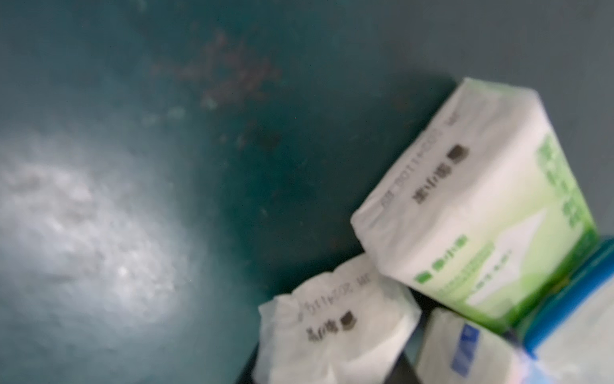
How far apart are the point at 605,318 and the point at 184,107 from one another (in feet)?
0.403

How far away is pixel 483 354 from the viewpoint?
7.2 centimetres

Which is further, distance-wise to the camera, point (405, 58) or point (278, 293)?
point (278, 293)

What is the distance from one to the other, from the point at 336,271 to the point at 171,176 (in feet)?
0.174

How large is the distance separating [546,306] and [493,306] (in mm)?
19

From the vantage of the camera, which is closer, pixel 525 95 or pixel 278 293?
pixel 525 95

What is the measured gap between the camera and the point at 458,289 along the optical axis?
0.069m

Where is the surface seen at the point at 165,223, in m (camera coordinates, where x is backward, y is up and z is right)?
(-0.075, -0.008, -0.037)

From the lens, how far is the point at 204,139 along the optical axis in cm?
6.8

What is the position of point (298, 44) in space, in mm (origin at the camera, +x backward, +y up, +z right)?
(-64, 33, -2)

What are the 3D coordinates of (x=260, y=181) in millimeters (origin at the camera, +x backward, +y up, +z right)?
(-76, 3, -13)

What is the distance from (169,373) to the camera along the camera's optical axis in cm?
9.7

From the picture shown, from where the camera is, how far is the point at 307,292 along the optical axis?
0.083 metres

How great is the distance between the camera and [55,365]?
0.085 meters

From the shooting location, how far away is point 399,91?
74mm

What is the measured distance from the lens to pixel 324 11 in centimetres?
6.2

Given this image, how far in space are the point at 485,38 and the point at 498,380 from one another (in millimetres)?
90

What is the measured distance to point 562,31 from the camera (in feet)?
0.254

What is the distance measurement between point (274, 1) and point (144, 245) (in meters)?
0.066

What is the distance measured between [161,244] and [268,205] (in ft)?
0.099
